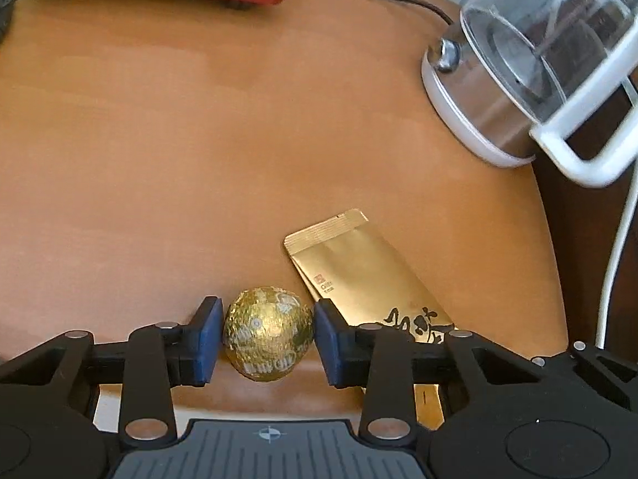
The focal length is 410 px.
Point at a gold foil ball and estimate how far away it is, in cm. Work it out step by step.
Pixel: (269, 331)
Endpoints: (267, 286), (267, 382)
Apparent size = 382 - 286 = 96 px
True size ≈ 3.5 cm
Distance from the camera = focal length × true size / apparent size = 410 × 3.5 / 96 = 14.9 cm
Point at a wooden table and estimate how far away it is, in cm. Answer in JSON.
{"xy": [167, 148], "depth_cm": 21.2}
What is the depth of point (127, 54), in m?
0.229
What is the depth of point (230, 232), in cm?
20.5
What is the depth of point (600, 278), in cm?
25.1
